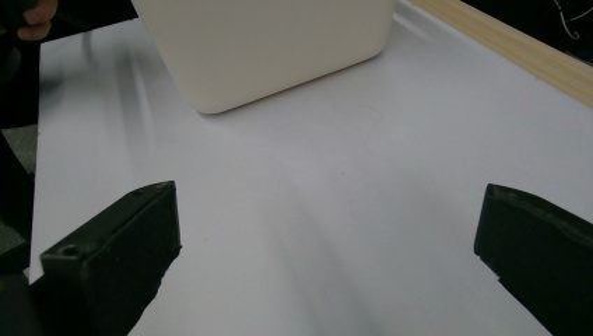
### what depth is the spot at pixel column 333, row 161 at
Measure in mm. Use a full sentence.
The spot at pixel column 333, row 161 appears at a camera distance of 274 mm.

### whats closer to the camera the spot at pixel column 164, row 97 or the spot at pixel column 484, row 184
Use a full sentence.
Out of the spot at pixel column 164, row 97 and the spot at pixel column 484, row 184, closest to the camera is the spot at pixel column 484, row 184.

### Camera-wise, the spot at pixel column 52, row 118 or the spot at pixel column 516, row 142, which is closer? Use a full sentence.
Comparing the spot at pixel column 52, row 118 and the spot at pixel column 516, row 142, the smaller distance from the camera belongs to the spot at pixel column 516, row 142.

### What is the depth value of the spot at pixel column 472, row 100 (mm)? Use a full sentence.
The range from the camera to the spot at pixel column 472, row 100 is 307 mm.

### Please estimate how far the spot at pixel column 484, row 184 lies from the spot at pixel column 52, row 118. Measure in mm. Use a full sentence.
The Euclidean distance from the spot at pixel column 484, row 184 to the spot at pixel column 52, row 118 measures 450 mm.

### Quick one: depth of the spot at pixel column 494, row 227 (mm)? Use a full sentence.
The spot at pixel column 494, row 227 has a depth from the camera of 78 mm.

